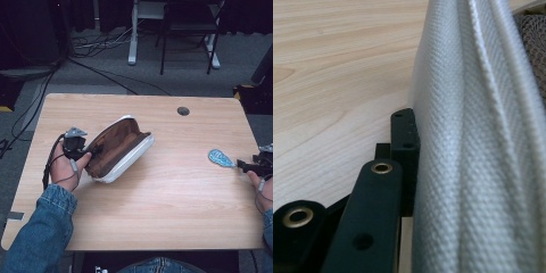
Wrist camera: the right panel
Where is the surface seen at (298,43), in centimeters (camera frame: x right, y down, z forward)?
(-11.2, -9.3, 24.4)

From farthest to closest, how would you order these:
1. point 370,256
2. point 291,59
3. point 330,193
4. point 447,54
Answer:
point 291,59 → point 330,193 → point 447,54 → point 370,256

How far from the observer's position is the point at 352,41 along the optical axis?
270 mm

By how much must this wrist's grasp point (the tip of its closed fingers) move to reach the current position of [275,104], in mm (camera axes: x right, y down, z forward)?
(-114, -34, 82)

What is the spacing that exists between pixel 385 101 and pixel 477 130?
0.166 metres

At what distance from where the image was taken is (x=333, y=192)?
169 mm

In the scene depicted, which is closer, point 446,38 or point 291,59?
point 446,38

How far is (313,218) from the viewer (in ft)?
0.197

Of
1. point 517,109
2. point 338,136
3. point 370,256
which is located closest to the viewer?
point 370,256

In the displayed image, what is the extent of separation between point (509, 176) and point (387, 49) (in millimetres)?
245

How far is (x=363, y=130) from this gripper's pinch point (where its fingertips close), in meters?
0.103

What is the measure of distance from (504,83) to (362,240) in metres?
0.060

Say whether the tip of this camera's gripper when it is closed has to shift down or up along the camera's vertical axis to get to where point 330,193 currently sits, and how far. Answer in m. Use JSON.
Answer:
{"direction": "down", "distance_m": 0.032}

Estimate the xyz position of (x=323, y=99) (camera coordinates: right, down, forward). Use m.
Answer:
(-0.075, -0.032, 0.213)

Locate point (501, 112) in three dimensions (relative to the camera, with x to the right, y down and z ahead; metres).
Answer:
(0.026, -0.007, 0.072)

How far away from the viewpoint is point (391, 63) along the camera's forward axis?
0.267m

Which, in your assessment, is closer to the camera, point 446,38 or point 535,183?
point 535,183

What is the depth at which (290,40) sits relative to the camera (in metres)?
0.243

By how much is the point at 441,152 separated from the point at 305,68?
198mm

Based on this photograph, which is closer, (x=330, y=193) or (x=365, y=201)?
(x=365, y=201)

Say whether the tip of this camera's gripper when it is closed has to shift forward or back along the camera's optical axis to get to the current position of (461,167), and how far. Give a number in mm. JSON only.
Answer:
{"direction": "back", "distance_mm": 43}

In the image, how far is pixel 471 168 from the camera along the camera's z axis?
2.71 inches

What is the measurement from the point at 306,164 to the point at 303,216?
12.1 centimetres

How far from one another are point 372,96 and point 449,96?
15.6 centimetres

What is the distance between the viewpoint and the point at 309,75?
8.80 inches

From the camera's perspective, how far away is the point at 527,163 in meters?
0.065

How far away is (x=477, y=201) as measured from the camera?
0.210 ft
